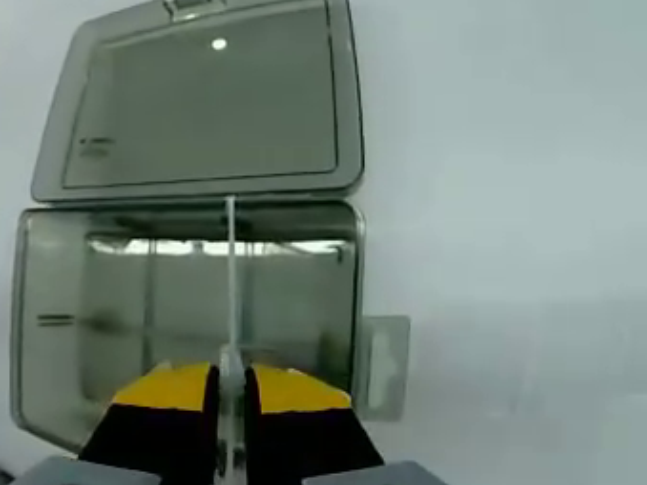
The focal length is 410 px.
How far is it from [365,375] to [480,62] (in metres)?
0.153

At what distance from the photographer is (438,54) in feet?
0.595

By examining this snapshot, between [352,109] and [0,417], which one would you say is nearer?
[352,109]

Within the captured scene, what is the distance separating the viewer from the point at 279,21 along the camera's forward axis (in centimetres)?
17.3

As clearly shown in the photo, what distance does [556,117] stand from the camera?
0.169 m

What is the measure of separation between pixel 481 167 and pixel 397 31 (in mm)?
81

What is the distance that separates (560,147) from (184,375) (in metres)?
0.183

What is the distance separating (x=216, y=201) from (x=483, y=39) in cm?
15.6

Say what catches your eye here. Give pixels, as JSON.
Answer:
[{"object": "clear divider", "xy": [231, 283]}]

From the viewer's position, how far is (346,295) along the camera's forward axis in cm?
17.6

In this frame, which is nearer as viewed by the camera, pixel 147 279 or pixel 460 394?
pixel 460 394

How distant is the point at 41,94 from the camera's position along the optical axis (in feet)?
0.730

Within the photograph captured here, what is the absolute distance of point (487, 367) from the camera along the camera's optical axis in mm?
164

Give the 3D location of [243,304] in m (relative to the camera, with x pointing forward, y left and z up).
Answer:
(0.183, 0.036, -0.029)

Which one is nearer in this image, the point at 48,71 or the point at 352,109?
the point at 352,109

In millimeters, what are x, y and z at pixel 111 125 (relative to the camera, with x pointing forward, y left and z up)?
(178, 106, 59)

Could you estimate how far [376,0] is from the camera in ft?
0.621

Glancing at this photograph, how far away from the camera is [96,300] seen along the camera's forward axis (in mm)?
194
